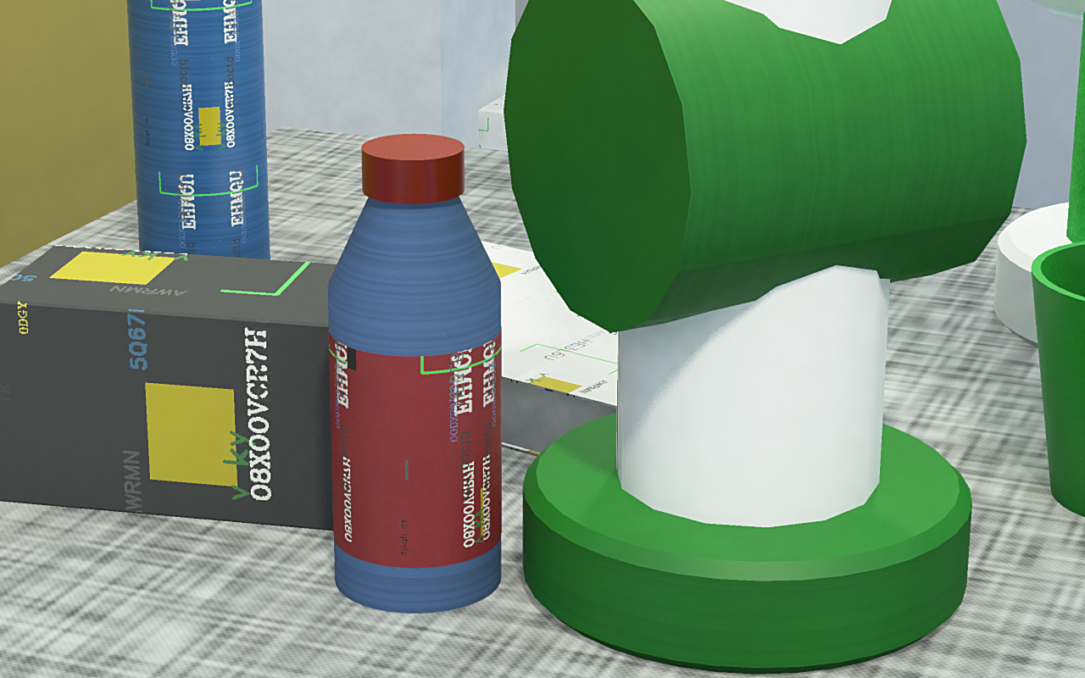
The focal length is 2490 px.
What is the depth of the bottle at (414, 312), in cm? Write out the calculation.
Physical size ≈ 14.3 cm
Edge pixels: (414, 134), (414, 613)
Apparent size = 613 - 134 = 479 px
Distance = focal length · physical size / apparent size = 2490 · 14.3 / 479 = 74.3 cm
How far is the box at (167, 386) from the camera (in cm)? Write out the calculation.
Physical size ≈ 9.0 cm
Edge pixels: (159, 514), (177, 254)
Apparent size = √((177 - 159)² + (514 - 254)²) = 261 px
Distance = focal length · physical size / apparent size = 2490 · 9.0 / 261 = 85.9 cm
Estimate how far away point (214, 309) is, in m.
0.791
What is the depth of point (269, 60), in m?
3.673
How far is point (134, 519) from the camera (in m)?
0.810
